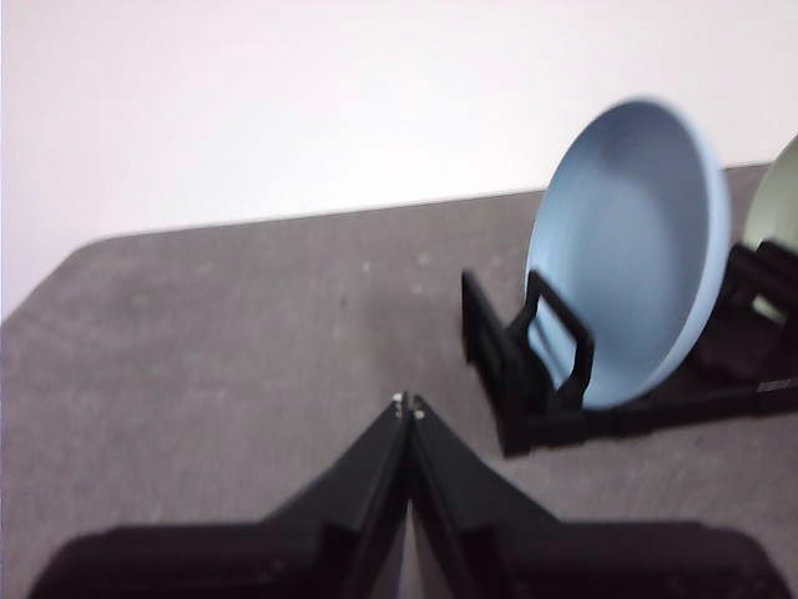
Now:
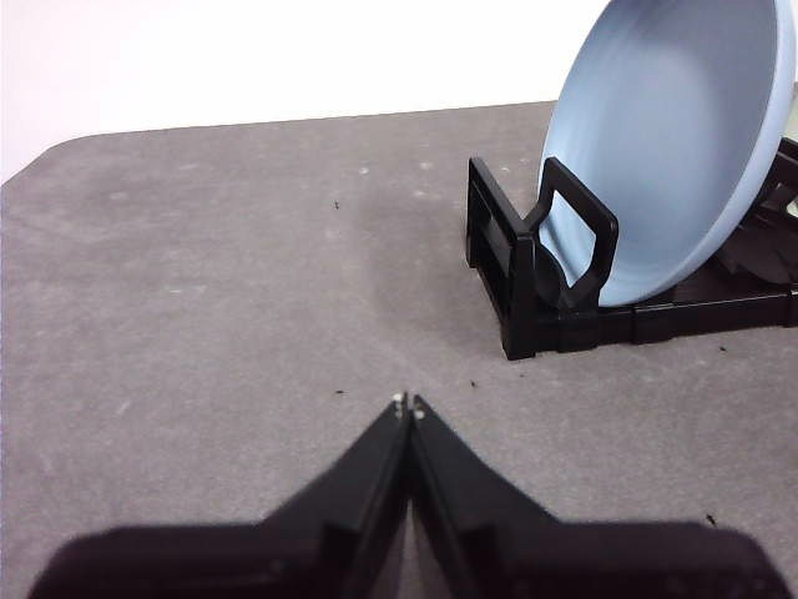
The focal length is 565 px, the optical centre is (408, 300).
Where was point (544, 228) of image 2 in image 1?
[532, 328]
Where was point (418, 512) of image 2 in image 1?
on the gripper
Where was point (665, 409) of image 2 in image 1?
[647, 505]
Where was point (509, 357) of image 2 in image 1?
[505, 456]
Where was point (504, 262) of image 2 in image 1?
[495, 366]
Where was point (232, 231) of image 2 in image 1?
[248, 333]
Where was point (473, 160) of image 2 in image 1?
[465, 272]
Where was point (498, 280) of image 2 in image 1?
[491, 380]
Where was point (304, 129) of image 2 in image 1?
[310, 225]
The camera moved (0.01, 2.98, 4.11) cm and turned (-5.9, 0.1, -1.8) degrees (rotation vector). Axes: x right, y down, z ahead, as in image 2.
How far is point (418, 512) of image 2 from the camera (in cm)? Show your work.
Same point in image 1: it moves with the camera, so can't triangulate
Estimated depth ≈ 10.8 cm
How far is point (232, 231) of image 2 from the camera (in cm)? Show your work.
Same point in image 1: (248, 333)
Lens distortion: small
Corrected for the turn = (248, 333) rotated by (5.9, -0.1, 1.8) degrees = (247, 270)
Shift in y = 270 - 231 = 39 px
Pixels from centre = 270 - 300 = -30 px
Depth = (focal length · move down - pixels from centre · move ahead) / shift = (565 · 2.98 - (-30) · 4.11) / 39 = (1683.7 - (-123.3)) / 39 = 1807 / 39 = 46.3 cm
